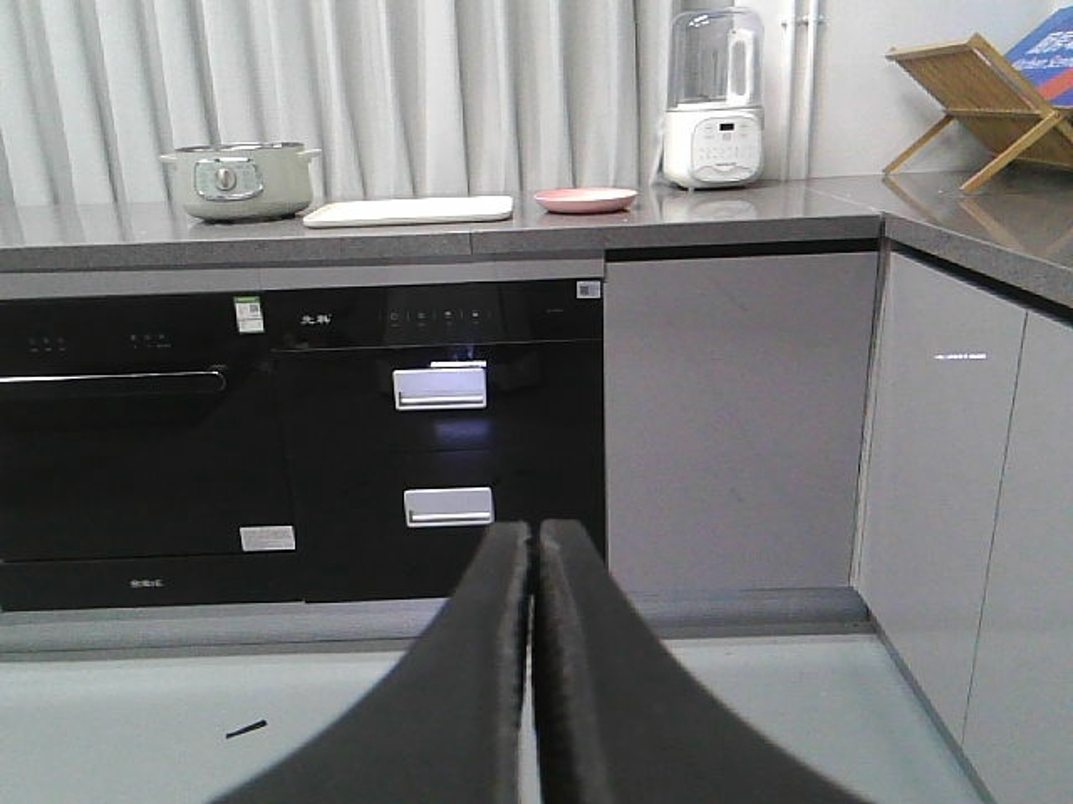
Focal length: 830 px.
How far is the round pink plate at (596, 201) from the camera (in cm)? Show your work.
Actual size ≈ 17.1 cm
Edges: (537, 201), (631, 201)
Apparent size = 631 − 537 = 94 px
Distance = focal length × actual size ÷ apparent size = 830 × 17.1 ÷ 94 = 151.0 cm
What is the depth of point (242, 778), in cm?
134.8
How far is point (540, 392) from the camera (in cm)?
147.8
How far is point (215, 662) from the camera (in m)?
1.64
